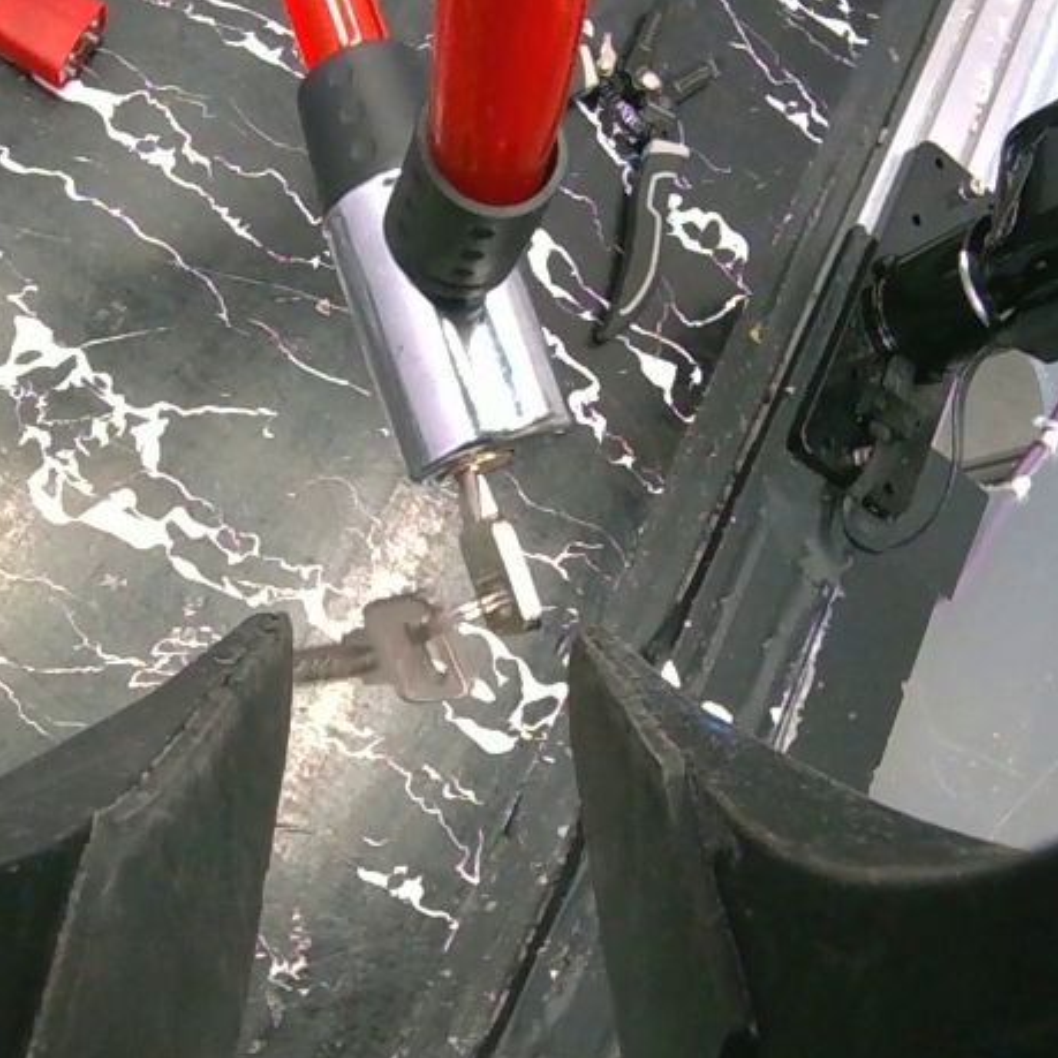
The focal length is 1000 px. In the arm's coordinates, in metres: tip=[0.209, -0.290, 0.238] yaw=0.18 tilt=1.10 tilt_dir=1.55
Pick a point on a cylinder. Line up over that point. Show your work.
Cylinder: pixel (450, 383)
Spot straight below the gripper: (202, 681)
Gap right in the picture ≈ -0.005 m (as if seen from straight overhead; perspective puts the point's pixel right of the landing spot)
Gap up in the picture ≈ 0.032 m
Picture right, in the arm's axes = (cos(yaw), sin(yaw)) = (cos(0.18), sin(0.18)) = (0.984, 0.179)
Picture up, in the arm's axes = (-sin(yaw), cos(yaw)) = (-0.179, 0.984)
Move = gap right × picture right + gap up × picture up = -0.005 × (0.984, 0.179) + 0.032 × (-0.179, 0.984) = (-0.011, 0.031) m
Goal = tip + move = (0.209, -0.290) + (-0.011, 0.031) = (0.198, -0.259) m
Length of the move = √((-0.011)² + 0.031²) = 0.033 m
Lined up before moving (within 0.02 m)? 0.033 ≥ 0.02, so no
